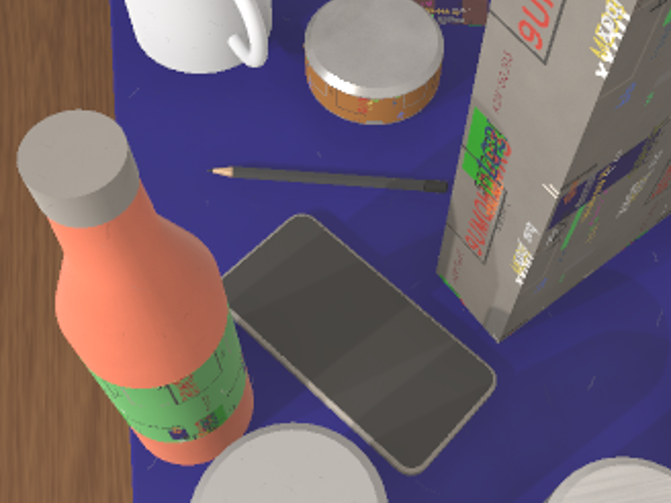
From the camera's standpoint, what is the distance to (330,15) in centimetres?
53.9

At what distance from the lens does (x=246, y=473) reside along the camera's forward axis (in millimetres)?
337

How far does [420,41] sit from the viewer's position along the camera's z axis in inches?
20.83

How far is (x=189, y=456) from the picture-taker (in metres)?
0.437

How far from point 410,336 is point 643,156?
0.160 m

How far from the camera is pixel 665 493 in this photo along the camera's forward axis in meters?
0.329

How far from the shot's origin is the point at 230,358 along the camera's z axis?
0.379 m

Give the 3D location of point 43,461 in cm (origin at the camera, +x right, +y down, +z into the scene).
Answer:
(-43.5, 31.5, 139.8)

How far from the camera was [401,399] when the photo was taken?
45.4 centimetres

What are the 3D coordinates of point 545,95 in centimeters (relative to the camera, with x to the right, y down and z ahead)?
(7.4, -5.6, 30.6)

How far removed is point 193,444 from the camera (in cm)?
42.0

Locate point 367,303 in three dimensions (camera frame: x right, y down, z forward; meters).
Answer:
(0.018, 0.028, 0.479)

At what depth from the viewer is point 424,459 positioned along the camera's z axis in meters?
0.440
